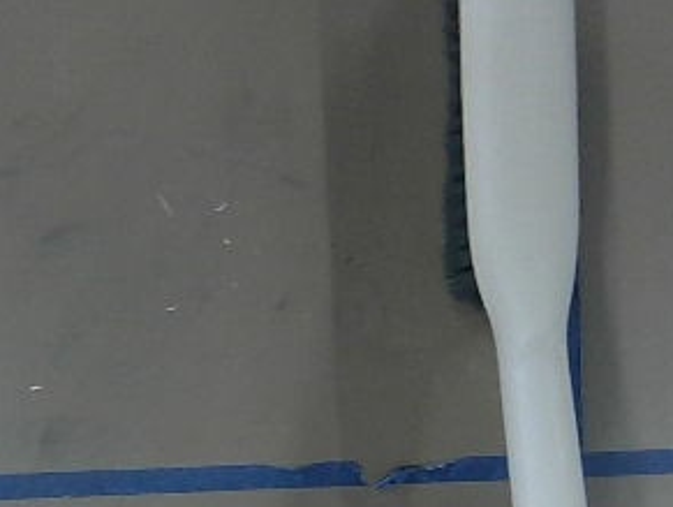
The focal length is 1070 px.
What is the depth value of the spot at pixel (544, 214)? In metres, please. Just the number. 0.376
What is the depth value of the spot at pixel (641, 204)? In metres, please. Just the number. 0.440
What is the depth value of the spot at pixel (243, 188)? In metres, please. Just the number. 0.414
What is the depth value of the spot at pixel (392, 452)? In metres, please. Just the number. 0.419
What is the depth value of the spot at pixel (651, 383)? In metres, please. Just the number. 0.437
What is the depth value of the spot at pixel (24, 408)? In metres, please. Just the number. 0.396
